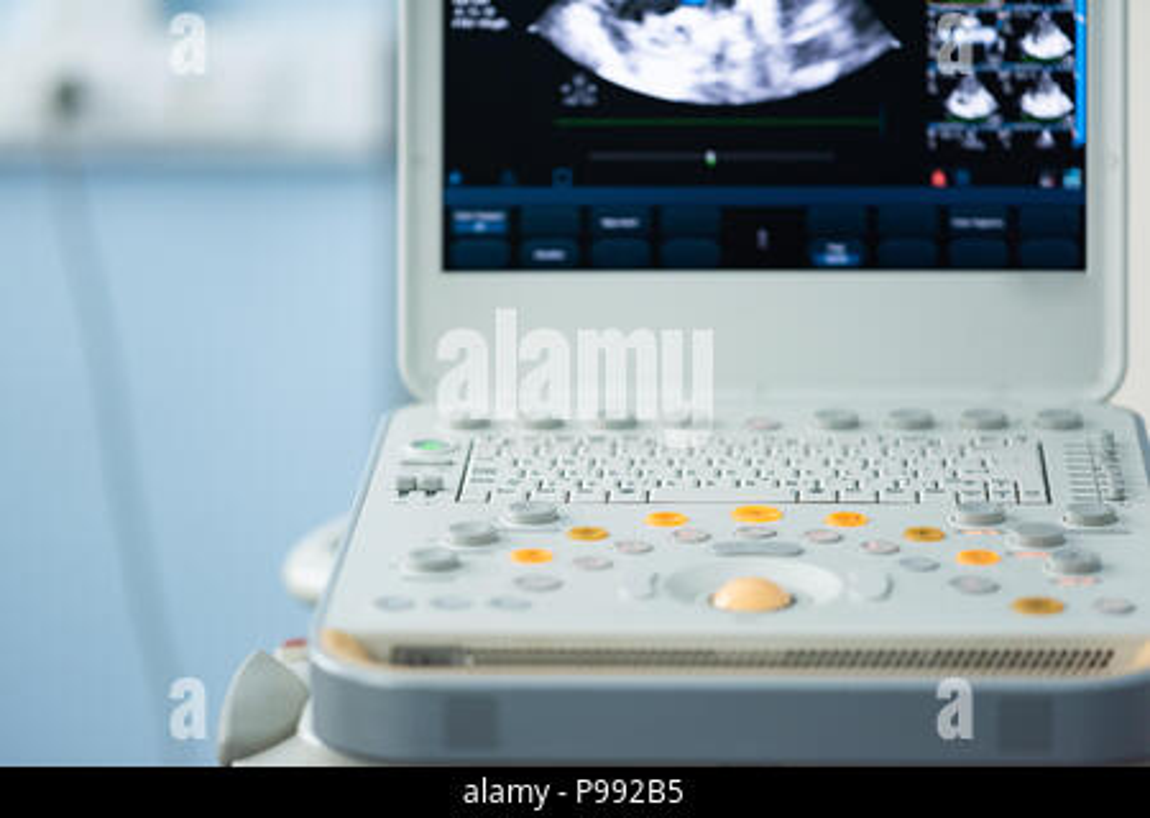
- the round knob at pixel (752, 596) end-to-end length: 30 mm
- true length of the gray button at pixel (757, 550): 37 mm
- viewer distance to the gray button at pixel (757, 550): 998 mm
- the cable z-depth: 1901 mm
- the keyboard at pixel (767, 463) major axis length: 320 mm
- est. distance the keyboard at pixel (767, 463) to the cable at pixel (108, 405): 933 mm
